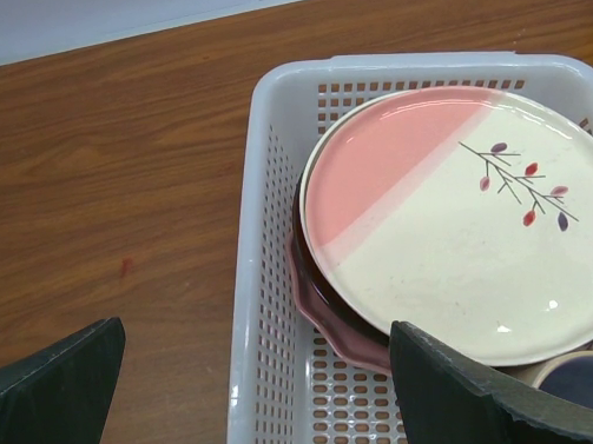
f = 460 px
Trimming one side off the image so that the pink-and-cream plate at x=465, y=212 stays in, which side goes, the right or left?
left

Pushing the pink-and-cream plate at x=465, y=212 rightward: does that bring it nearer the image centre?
no

